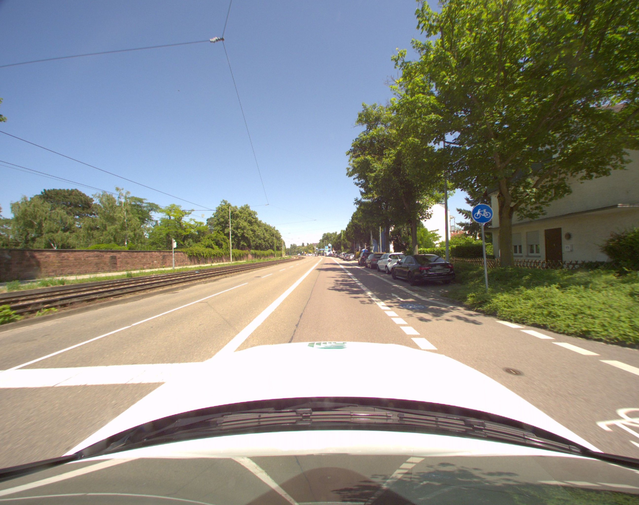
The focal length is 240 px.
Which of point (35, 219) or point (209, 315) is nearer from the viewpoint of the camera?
point (209, 315)

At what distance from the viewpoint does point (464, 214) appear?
125ft

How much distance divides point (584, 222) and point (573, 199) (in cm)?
146

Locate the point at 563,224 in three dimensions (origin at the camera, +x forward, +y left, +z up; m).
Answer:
(14.20, -14.22, 1.54)

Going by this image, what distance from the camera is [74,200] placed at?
50.9 m

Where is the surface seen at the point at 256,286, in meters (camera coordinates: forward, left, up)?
(11.85, 3.36, -1.75)

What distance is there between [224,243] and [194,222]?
45.0 feet

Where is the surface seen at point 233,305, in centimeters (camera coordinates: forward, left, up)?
(731, 278, -165)

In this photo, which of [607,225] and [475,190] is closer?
[475,190]

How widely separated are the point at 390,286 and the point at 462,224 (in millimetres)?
32506

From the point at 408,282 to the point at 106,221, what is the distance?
50142mm

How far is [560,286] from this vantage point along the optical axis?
6.22m

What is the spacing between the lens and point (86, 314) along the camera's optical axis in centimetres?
739

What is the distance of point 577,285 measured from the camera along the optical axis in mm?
5942

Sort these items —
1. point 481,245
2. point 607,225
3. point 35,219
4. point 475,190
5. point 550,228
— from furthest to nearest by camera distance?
point 35,219
point 481,245
point 550,228
point 607,225
point 475,190

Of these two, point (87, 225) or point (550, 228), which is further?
point (87, 225)

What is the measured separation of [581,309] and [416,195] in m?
14.8

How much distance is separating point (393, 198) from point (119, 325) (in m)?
19.2

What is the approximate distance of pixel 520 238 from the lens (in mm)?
18193

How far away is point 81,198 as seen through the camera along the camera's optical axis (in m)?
52.4

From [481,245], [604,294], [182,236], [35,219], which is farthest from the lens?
[182,236]

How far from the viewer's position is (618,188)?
11.1 m

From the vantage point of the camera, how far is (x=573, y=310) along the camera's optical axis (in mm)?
4915
